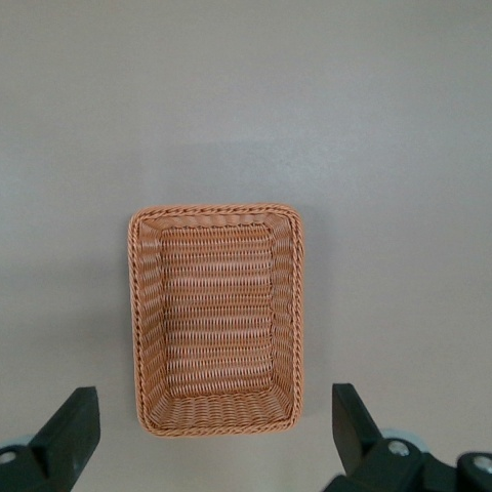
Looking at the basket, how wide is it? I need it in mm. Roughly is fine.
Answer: 245 mm
